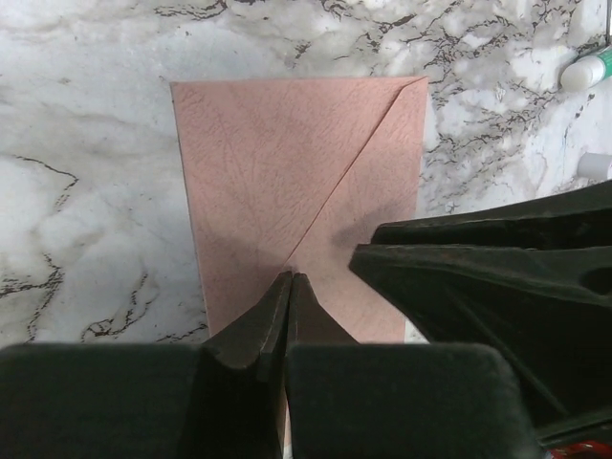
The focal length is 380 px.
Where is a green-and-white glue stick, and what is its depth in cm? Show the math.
Position in the image: (591, 69)
Edge pixels: (582, 57), (595, 83)
Size in pixels = sqrt((595 - 582)^2 + (83 - 57)^2) = 29 px
True size: about 1.8 cm
Distance from the camera = focal length * true size / size in pixels = 380 * 1.8 / 29 = 23.6 cm
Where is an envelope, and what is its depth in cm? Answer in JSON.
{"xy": [298, 166], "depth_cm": 14.1}
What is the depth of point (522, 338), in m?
0.105
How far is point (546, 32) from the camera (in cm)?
21.5
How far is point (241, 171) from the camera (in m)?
0.129
